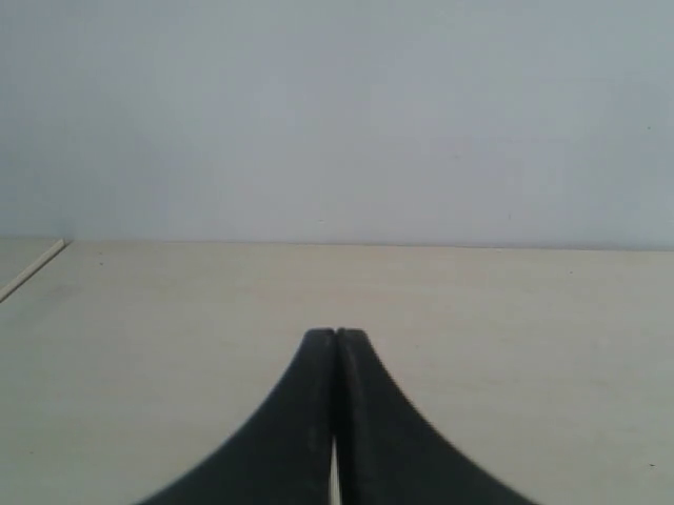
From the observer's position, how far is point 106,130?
0.67 meters

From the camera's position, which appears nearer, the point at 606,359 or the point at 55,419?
the point at 55,419

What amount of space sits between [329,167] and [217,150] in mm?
146

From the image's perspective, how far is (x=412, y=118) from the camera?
648 mm

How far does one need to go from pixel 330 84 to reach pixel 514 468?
45.5 cm

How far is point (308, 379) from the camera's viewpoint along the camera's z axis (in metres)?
0.09

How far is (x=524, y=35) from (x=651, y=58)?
0.15 meters

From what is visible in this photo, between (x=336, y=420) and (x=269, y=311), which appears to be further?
(x=269, y=311)

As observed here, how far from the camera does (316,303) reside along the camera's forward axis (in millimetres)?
574

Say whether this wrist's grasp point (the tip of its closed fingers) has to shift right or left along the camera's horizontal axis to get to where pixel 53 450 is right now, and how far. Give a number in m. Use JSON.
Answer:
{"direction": "left", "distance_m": 0.208}

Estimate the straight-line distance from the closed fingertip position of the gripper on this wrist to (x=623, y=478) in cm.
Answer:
34.3

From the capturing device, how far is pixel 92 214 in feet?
2.36

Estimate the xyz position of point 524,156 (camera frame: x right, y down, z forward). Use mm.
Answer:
(243, -93, 665)

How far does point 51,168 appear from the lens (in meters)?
0.69

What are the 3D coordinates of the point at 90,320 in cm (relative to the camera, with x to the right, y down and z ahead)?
(-25.6, 9.5, 54.6)

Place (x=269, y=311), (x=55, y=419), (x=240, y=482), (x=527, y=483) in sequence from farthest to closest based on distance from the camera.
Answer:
(x=269, y=311), (x=55, y=419), (x=527, y=483), (x=240, y=482)

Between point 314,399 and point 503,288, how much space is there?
563 millimetres

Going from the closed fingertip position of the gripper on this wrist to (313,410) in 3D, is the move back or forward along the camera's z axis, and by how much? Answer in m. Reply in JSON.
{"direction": "back", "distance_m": 0.038}

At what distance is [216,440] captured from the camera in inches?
15.42

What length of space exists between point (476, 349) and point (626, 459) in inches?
5.90

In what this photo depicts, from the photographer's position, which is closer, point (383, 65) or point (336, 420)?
point (336, 420)

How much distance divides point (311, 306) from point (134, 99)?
343 mm

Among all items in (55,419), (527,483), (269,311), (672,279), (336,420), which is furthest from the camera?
(672,279)

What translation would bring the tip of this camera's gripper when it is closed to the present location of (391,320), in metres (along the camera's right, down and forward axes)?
(0.057, 0.064, 0.424)

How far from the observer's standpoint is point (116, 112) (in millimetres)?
657

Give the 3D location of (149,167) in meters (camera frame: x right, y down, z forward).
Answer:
(-0.245, -0.081, 0.687)

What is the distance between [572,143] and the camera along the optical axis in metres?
0.66
